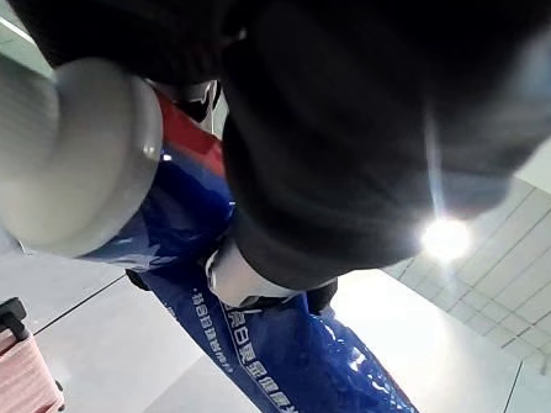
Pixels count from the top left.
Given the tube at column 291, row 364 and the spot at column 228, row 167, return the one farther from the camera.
The tube at column 291, row 364
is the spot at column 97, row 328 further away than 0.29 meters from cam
Yes
